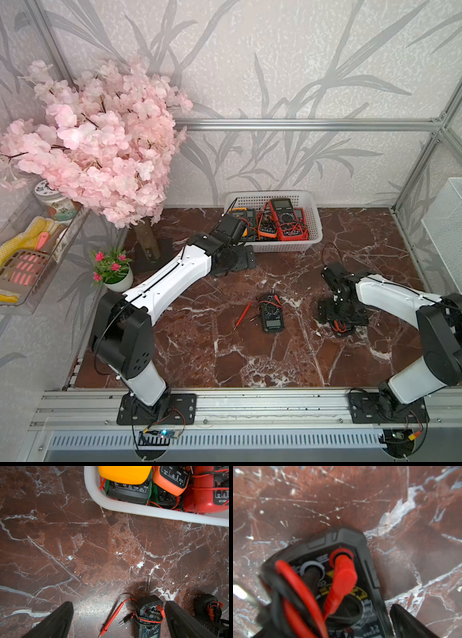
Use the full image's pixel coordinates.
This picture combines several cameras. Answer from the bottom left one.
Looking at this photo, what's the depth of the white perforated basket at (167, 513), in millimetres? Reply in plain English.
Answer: Its depth is about 149 mm.
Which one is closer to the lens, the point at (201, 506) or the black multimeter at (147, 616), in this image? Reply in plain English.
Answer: Closer: the point at (201, 506)
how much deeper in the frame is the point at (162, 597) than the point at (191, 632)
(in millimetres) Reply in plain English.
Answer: About 210 mm further away.
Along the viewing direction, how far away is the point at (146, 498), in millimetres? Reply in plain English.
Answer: Approximately 163 mm.
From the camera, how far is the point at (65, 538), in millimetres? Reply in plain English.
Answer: Close to 219 mm.
